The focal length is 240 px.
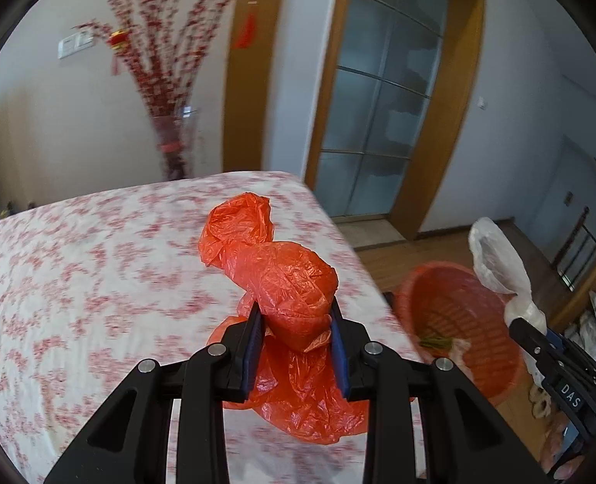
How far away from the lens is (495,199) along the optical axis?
1.950 metres

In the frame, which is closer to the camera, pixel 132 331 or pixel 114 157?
pixel 132 331

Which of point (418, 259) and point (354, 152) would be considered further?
point (418, 259)

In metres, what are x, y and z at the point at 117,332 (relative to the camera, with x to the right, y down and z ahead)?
(-0.200, 0.100, 0.194)

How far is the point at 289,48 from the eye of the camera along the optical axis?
652 mm

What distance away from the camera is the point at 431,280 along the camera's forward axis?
39.1 centimetres

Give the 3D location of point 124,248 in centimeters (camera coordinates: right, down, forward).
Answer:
(-26.3, 0.9, 29.0)

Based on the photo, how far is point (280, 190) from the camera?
1.567ft

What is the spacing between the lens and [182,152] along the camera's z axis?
20.51 inches

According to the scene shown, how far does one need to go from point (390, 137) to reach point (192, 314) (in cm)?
159.1

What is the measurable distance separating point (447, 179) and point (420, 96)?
2.032 ft

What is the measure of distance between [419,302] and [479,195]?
2096 millimetres

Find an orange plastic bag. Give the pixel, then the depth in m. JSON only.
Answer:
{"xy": [293, 295], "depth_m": 0.101}

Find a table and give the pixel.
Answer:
[84, 287]

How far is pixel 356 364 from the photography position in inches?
2.80

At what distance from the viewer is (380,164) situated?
153.3cm

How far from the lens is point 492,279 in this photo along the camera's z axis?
129 millimetres

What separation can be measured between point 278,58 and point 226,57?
0.189 metres

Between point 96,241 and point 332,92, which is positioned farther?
point 332,92
